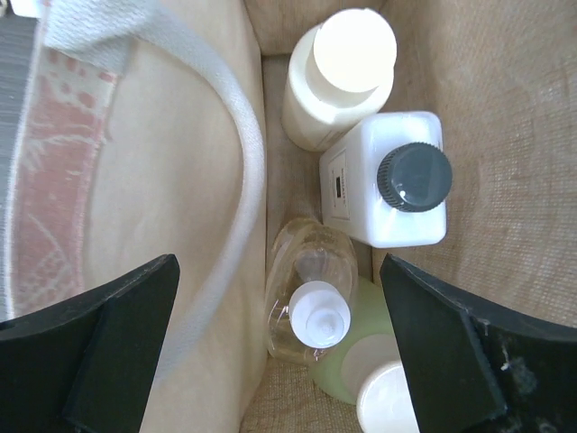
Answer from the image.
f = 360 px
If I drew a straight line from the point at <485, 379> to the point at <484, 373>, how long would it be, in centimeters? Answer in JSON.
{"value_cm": 0.1}

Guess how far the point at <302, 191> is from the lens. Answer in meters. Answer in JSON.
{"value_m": 0.351}

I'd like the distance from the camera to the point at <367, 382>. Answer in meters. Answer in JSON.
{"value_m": 0.178}

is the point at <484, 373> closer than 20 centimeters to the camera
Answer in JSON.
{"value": true}

